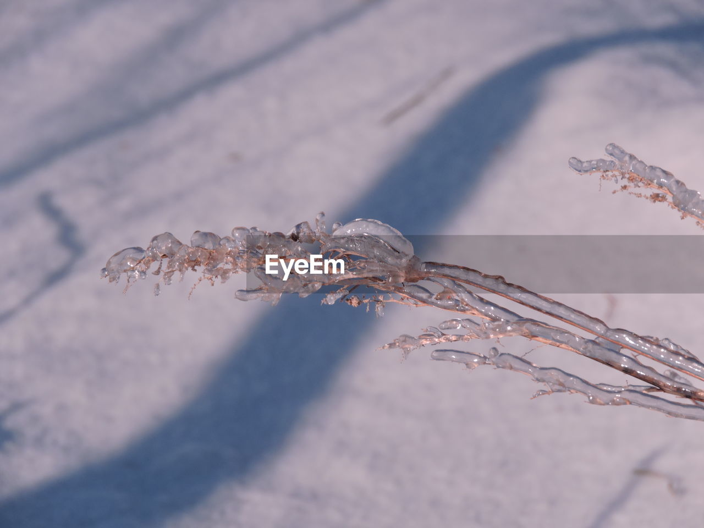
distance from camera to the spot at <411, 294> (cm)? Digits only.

24.4

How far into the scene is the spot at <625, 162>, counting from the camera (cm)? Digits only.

24.2

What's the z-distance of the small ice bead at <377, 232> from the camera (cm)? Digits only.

24.6

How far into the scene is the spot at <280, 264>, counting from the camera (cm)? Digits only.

24.2

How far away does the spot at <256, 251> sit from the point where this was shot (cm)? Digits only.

23.8

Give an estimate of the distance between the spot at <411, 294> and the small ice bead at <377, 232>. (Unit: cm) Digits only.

1.8

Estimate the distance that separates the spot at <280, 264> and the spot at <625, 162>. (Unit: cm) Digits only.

9.0

